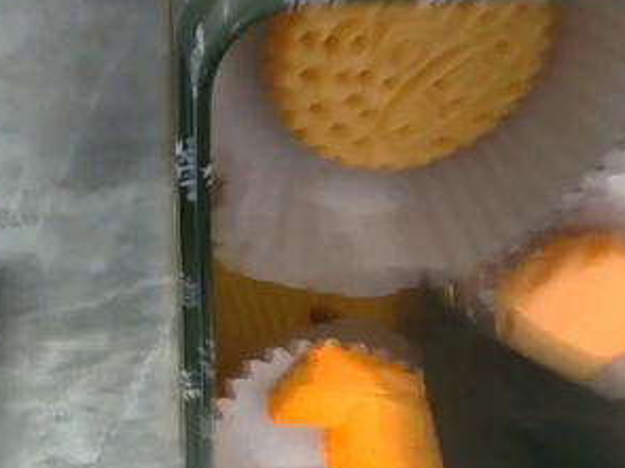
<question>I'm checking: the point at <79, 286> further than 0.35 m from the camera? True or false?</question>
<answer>false</answer>
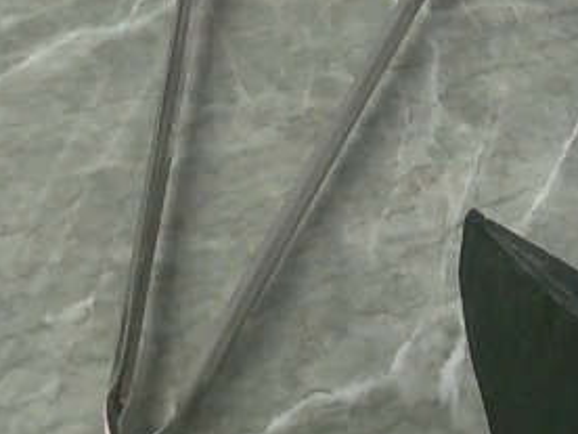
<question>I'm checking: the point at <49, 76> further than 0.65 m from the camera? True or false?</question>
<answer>false</answer>
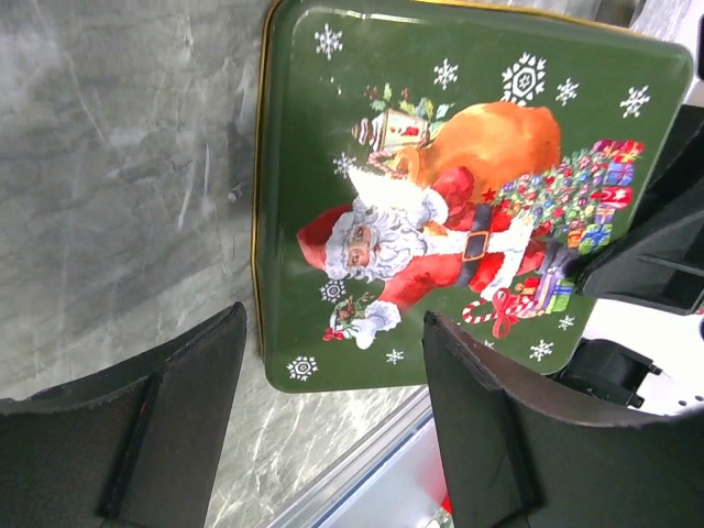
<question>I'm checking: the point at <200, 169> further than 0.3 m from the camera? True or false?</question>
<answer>false</answer>
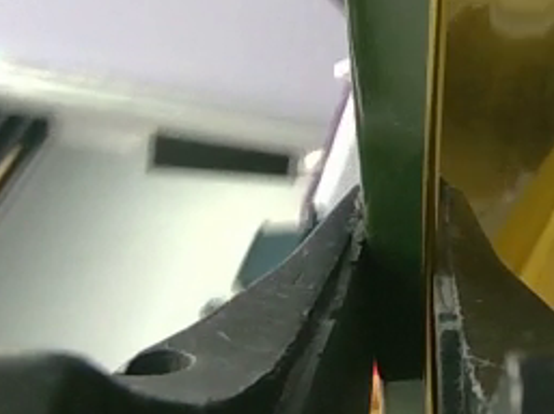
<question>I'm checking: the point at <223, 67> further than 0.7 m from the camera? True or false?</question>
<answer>true</answer>
